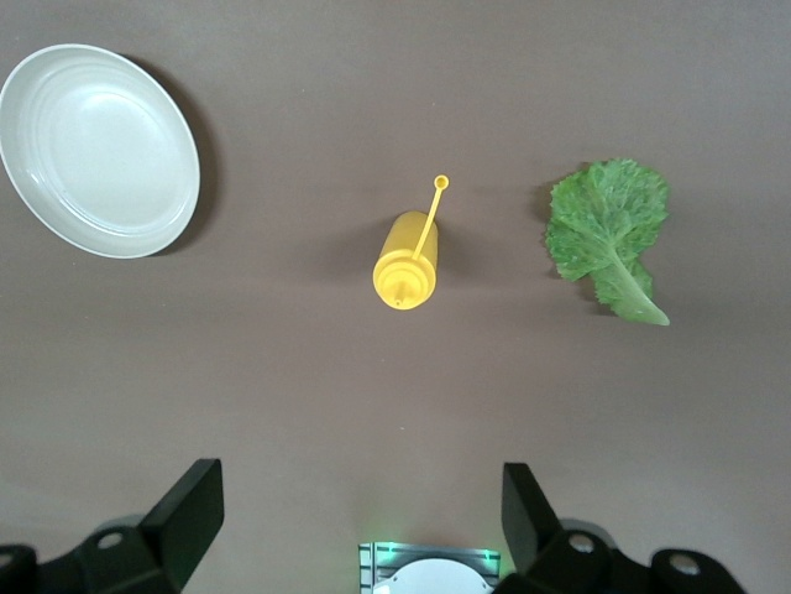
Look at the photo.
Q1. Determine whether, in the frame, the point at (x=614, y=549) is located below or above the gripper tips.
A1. Below.

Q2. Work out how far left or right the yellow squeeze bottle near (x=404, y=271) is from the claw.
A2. Right: 1.7 centimetres.

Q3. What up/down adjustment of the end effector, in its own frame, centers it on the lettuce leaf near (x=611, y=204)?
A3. Up: 11.5 centimetres.

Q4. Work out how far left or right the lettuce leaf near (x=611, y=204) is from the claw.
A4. Right: 21.1 centimetres.

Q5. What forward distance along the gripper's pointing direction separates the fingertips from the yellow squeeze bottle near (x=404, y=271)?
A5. Around 18.9 centimetres.

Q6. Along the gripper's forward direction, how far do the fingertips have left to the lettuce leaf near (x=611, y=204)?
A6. Around 29.3 centimetres.

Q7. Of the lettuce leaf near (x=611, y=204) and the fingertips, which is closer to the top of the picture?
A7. The lettuce leaf near (x=611, y=204).

